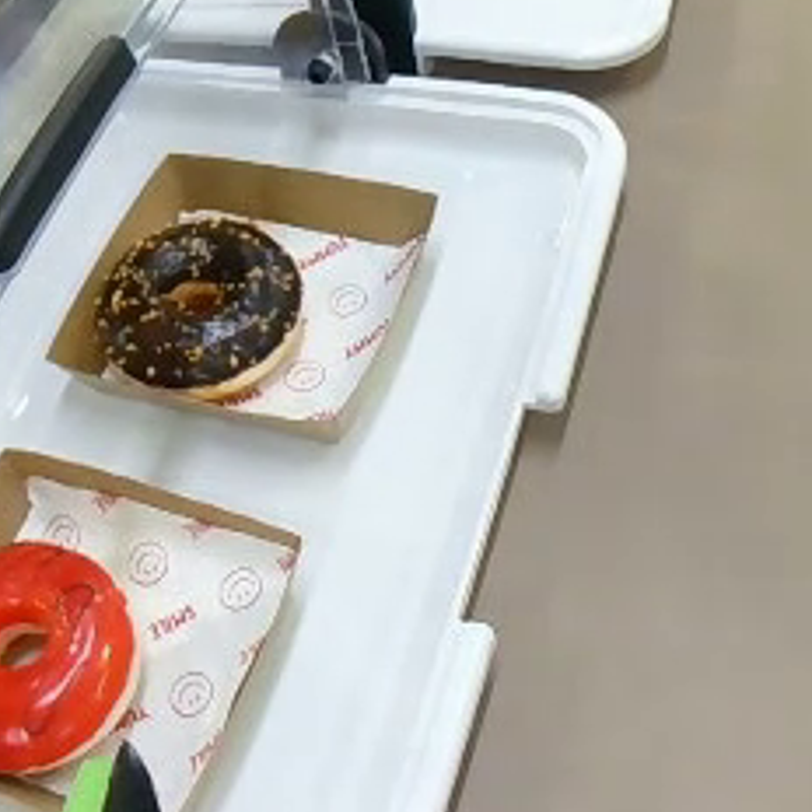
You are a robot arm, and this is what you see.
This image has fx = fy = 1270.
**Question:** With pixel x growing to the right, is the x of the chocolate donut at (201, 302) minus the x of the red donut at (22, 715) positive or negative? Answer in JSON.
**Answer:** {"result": "positive"}

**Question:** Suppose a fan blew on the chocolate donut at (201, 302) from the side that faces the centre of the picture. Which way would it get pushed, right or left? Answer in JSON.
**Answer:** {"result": "left"}

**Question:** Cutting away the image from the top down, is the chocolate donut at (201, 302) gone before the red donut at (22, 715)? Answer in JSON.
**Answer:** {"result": "yes"}

